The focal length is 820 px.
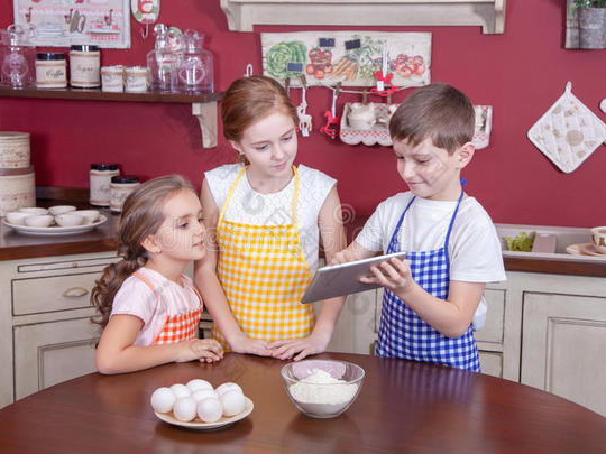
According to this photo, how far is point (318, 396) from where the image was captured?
1309 mm

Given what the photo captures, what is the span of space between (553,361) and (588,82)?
930 mm

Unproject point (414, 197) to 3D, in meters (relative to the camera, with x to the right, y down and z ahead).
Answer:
(0.25, -0.07, 1.84)

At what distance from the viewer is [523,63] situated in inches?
107

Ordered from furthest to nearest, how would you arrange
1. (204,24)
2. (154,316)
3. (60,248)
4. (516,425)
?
1. (204,24)
2. (60,248)
3. (154,316)
4. (516,425)

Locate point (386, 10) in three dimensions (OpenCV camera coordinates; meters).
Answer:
(0.28, -0.72, 2.73)

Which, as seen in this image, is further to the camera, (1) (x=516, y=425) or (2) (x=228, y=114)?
(2) (x=228, y=114)

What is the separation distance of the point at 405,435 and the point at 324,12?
6.07 feet

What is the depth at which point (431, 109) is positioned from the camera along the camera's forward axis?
5.36 ft

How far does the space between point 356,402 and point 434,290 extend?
0.43 m

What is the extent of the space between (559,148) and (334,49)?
828mm

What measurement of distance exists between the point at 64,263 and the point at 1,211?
489 mm

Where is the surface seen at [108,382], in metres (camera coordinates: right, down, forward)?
(-0.36, 0.29, 1.50)

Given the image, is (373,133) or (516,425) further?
(373,133)

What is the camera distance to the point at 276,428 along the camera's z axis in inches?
51.2

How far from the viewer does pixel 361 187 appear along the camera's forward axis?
292cm

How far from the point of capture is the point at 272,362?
5.29 feet

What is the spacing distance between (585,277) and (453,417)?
1.13 meters

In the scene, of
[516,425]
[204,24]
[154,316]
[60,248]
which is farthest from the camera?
[204,24]

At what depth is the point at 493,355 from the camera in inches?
95.8

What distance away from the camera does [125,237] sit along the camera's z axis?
1787mm

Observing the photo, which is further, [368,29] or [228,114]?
[368,29]

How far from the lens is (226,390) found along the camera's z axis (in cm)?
134
